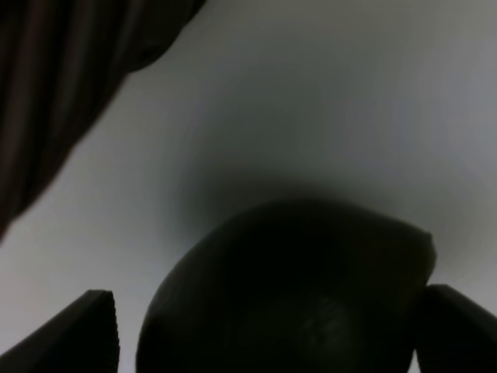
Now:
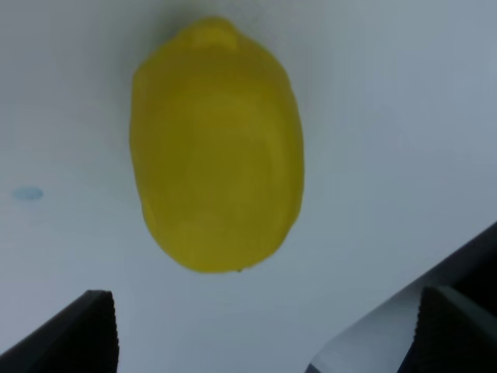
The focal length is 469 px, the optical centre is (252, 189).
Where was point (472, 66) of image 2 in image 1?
out of view
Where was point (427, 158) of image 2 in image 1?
out of view
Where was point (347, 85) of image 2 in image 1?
out of view
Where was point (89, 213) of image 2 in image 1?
out of view
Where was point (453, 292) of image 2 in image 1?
on the gripper
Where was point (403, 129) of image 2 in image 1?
out of view
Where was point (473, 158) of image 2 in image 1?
out of view
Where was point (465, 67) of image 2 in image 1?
out of view
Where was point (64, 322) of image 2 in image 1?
on the gripper
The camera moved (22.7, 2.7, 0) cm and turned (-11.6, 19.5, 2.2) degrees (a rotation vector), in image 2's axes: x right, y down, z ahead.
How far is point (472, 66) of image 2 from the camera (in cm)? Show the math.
In image 1: out of view, so can't triangulate
Estimated depth: about 20.4 cm
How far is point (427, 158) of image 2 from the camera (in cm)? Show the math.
In image 1: out of view, so can't triangulate
Estimated depth: about 22.2 cm
